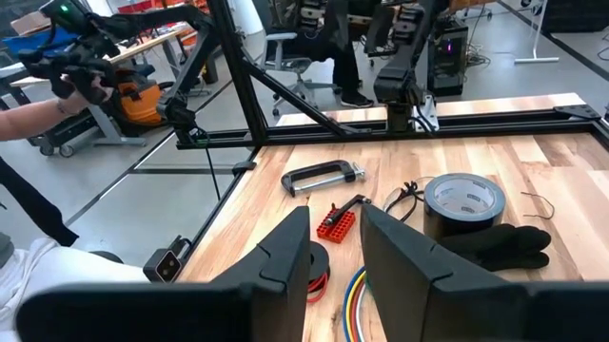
the red tape dispenser ahead of fingertips along the approach axis: 36.1 cm
fingertip line-up move for the red tape dispenser: 4.0 cm to the right, 22.7 cm down
